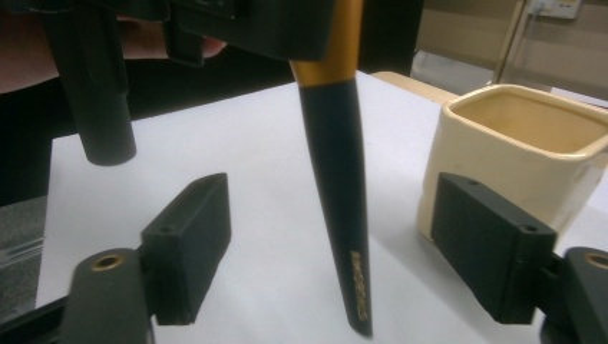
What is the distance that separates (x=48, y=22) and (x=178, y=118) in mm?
340

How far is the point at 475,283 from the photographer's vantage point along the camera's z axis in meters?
0.083

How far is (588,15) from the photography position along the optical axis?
3.837ft

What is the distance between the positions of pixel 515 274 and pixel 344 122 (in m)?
0.055

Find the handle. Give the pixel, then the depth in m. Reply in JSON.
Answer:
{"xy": [337, 194], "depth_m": 0.097}

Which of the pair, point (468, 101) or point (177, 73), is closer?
point (468, 101)

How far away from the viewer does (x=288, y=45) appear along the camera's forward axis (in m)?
0.070

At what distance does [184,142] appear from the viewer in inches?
15.34

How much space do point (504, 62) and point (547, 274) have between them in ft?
5.603

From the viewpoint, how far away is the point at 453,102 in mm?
203

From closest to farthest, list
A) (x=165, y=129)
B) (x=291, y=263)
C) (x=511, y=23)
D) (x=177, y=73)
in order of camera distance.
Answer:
(x=291, y=263)
(x=165, y=129)
(x=177, y=73)
(x=511, y=23)

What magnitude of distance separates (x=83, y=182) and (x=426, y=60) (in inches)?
74.40

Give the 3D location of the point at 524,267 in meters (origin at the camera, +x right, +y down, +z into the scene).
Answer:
(0.050, 0.022, 0.070)

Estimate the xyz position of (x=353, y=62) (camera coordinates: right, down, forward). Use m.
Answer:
(0.013, -0.029, 0.082)

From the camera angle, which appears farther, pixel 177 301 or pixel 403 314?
pixel 403 314

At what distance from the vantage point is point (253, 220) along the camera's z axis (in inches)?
10.84

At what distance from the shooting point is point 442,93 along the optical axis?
0.561m

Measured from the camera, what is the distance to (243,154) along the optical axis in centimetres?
36.5
